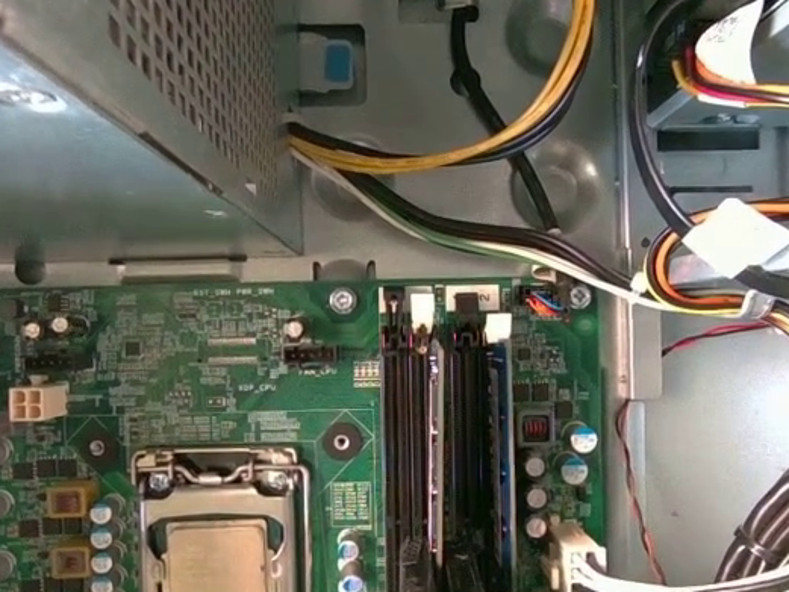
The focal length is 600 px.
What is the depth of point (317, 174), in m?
0.192
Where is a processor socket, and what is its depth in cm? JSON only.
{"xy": [217, 563], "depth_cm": 17.9}
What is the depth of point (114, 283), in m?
0.189
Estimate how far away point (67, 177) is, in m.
0.086
